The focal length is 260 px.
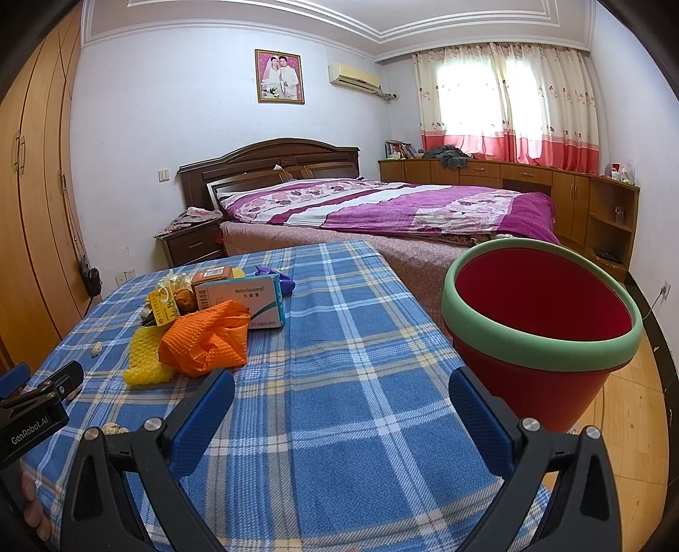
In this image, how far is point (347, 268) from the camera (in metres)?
0.38

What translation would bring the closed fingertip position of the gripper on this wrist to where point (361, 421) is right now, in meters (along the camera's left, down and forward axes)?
(-0.012, 0.040, 0.017)

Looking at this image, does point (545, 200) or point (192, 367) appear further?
point (545, 200)

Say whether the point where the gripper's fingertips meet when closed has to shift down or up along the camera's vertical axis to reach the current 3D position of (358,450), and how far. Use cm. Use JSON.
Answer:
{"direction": "down", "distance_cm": 5.0}

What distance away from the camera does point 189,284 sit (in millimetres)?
313

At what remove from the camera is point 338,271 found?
1.219 ft

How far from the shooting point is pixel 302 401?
6.49 inches

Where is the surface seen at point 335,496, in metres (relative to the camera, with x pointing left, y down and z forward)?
(0.002, 0.101, 0.102)

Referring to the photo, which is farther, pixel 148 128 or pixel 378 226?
pixel 148 128

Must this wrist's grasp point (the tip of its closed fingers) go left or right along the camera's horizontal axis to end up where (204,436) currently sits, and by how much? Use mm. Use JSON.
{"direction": "left", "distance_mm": 51}

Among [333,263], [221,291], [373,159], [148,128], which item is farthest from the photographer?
[373,159]

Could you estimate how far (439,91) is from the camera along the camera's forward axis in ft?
8.12

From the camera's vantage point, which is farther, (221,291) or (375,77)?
(375,77)

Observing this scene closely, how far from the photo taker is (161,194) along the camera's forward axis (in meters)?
1.57

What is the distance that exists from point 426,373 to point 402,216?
77.0 cm

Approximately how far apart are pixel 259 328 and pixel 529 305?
367mm

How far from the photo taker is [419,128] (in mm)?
3008

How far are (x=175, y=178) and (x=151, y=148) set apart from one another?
1.149 feet

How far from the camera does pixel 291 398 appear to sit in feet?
0.55

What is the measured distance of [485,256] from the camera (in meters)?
0.31

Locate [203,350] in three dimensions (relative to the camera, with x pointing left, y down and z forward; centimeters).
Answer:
(10.5, 4.2, 17.7)

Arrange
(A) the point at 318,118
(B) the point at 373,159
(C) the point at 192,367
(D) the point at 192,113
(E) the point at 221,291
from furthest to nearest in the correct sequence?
1. (B) the point at 373,159
2. (A) the point at 318,118
3. (D) the point at 192,113
4. (E) the point at 221,291
5. (C) the point at 192,367

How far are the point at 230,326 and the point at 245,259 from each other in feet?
1.00

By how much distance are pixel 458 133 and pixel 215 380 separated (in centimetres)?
370.4

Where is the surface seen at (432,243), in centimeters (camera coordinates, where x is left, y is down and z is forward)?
(-27.9, -15.9, 75.1)

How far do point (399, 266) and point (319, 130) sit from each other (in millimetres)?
2472

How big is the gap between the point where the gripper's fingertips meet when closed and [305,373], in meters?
0.07
